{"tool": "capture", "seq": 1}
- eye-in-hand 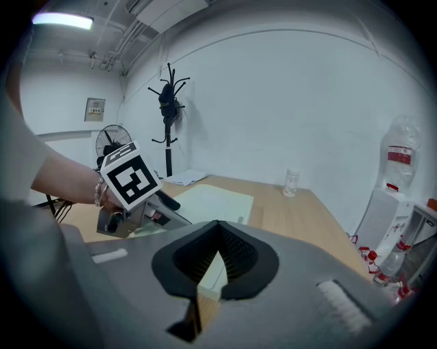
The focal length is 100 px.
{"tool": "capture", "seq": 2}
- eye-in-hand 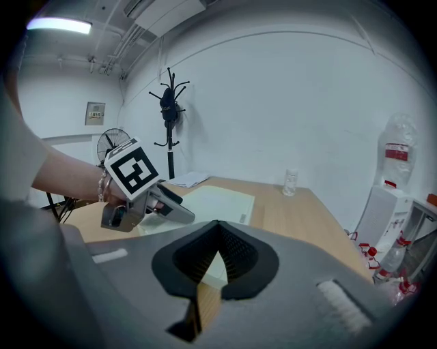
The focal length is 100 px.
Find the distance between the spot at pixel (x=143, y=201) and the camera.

about 5.5 inches

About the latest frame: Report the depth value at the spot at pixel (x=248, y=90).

about 25.3 inches

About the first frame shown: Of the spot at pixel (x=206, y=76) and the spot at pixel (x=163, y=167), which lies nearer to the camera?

the spot at pixel (x=206, y=76)

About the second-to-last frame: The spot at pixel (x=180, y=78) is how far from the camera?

about 34.0 inches

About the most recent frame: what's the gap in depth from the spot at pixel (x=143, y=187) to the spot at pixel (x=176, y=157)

about 37.8 inches

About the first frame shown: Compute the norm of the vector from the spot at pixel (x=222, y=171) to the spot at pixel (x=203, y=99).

about 26.1 inches

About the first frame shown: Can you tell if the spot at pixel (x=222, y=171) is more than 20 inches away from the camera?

yes

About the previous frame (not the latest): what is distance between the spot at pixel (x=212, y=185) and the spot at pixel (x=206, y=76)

about 37.7 inches

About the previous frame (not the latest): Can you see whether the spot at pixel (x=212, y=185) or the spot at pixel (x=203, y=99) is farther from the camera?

the spot at pixel (x=203, y=99)

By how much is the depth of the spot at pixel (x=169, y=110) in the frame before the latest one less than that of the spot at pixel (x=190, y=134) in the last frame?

8.6 inches

